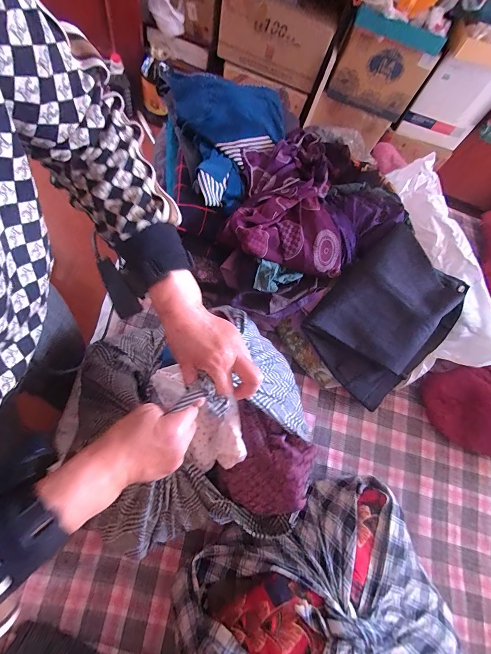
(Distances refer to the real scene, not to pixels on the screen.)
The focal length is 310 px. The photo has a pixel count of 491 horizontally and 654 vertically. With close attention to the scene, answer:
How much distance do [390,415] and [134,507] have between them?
608 mm

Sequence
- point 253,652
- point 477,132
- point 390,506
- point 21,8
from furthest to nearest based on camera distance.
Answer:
point 477,132, point 390,506, point 253,652, point 21,8

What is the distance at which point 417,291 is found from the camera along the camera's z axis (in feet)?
2.248

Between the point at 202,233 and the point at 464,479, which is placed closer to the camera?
the point at 202,233

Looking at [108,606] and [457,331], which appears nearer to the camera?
[108,606]

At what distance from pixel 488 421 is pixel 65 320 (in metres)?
0.920

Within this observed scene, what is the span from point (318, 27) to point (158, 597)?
1.884 metres

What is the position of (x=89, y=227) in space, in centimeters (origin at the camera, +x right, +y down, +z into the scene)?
(-34.0, -21.8, 66.9)

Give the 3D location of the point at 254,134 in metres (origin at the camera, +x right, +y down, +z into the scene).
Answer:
(0.021, -0.466, 0.742)

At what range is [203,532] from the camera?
633 mm

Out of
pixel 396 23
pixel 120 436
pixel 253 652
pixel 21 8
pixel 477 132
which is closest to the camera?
pixel 21 8

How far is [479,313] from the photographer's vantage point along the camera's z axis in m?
0.717

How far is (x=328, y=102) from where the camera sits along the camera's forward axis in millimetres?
1599

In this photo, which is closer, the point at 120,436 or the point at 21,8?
the point at 21,8

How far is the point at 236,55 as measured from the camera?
1441 millimetres

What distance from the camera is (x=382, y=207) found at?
72.2 cm

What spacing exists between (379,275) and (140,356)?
1.749 ft

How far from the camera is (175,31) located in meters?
1.463

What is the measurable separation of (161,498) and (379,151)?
1.029 metres

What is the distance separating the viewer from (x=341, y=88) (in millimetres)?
1448

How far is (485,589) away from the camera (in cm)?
66.8

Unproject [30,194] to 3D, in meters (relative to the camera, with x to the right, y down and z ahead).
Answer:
(-0.170, -0.104, 0.243)

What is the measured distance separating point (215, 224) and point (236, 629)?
694 mm
